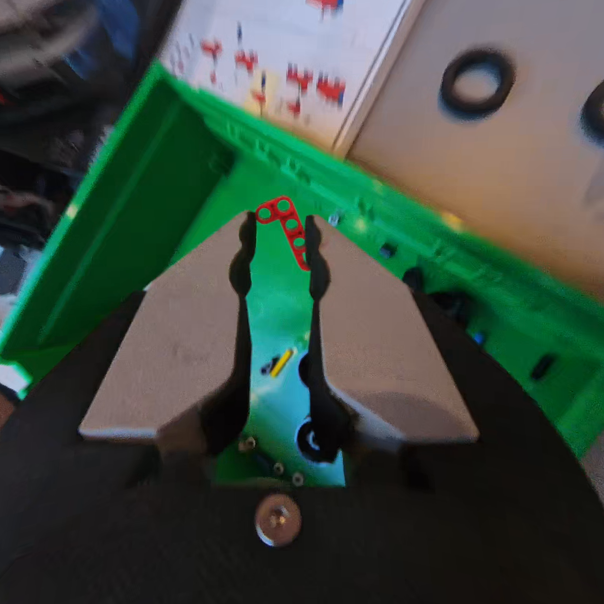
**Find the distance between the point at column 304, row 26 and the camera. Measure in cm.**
26.2 cm

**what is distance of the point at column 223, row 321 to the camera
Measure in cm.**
8.6 cm

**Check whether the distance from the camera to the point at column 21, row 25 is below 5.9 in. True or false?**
false

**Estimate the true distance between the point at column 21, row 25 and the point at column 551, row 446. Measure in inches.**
13.6 in

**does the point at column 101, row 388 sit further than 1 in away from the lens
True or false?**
true

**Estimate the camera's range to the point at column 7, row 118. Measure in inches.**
9.6 in

